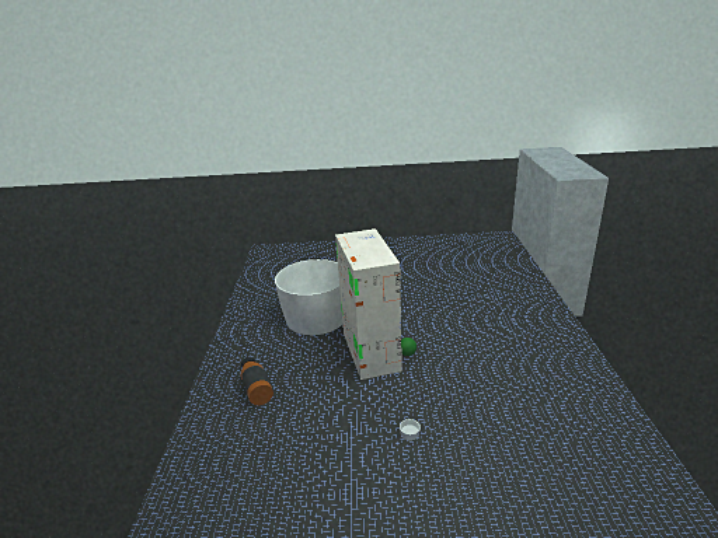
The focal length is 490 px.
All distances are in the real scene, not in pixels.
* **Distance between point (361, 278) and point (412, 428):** 28 cm
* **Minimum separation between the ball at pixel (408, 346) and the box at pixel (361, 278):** 1 cm
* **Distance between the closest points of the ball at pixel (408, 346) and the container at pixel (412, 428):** 19 cm
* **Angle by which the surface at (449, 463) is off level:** 0°
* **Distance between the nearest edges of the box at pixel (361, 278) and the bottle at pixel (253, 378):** 18 cm
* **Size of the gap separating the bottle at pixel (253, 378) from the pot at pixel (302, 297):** 14 cm
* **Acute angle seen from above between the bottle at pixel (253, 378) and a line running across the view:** 65°
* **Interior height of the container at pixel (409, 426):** 1 cm
